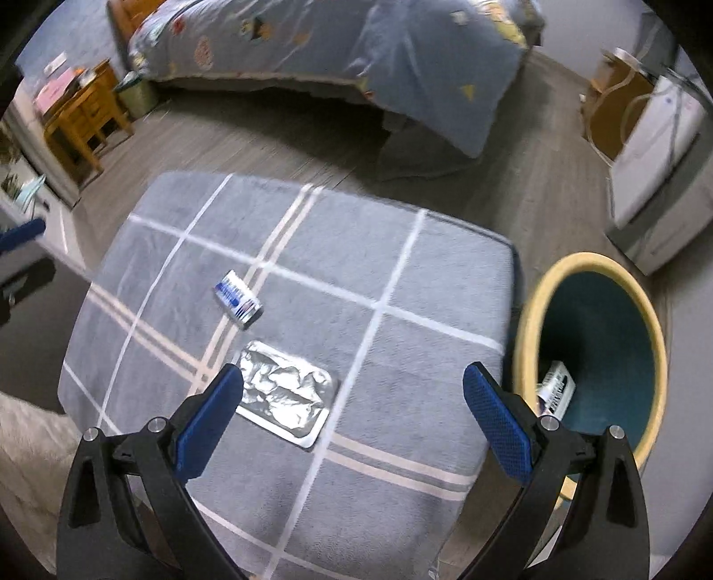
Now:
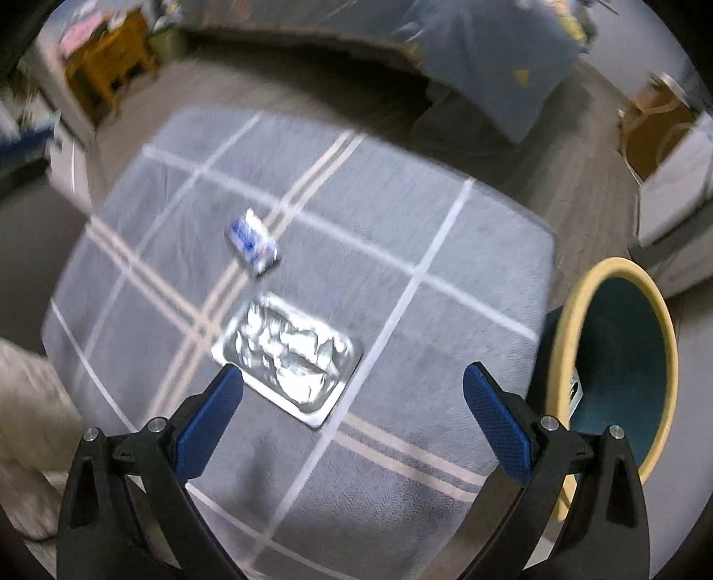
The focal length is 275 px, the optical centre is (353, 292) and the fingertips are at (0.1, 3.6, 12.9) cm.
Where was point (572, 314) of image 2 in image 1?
[531, 318]
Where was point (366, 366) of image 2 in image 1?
[345, 392]
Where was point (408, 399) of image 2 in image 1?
[385, 416]
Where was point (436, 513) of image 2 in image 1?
[427, 513]
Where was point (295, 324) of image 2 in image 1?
[280, 364]
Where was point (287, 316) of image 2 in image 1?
[273, 358]
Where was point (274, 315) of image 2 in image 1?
[262, 358]
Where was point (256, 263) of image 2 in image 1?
[241, 316]
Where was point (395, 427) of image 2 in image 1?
[376, 441]
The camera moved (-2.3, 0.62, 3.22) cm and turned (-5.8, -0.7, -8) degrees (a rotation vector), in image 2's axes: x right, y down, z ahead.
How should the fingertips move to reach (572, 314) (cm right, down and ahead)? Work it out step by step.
Same point in image 1: (531, 318)
Lens distortion: too large to triangulate
Depth by eye ≈ 15.8 cm
Right of the camera ≈ 16.6 cm
Down from the camera ≈ 1.7 cm
Offset = (right, down, depth) − fingertips = (16.6, 1.7, 15.8) − (0.1, 3.6, 12.9) = (16.5, -1.9, 2.9) cm
Between the fingers? no
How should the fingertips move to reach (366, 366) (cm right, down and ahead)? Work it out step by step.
Same point in image 1: (345, 392)
Lens distortion: too large to triangulate
Depth by eye ≈ 18.4 cm
Right of the camera ≈ 1.0 cm
Down from the camera ≈ 5.1 cm
Offset = (right, down, depth) − fingertips = (1.0, 5.1, 18.4) − (0.1, 3.6, 12.9) = (0.9, 1.5, 5.5) cm
Between the fingers? no
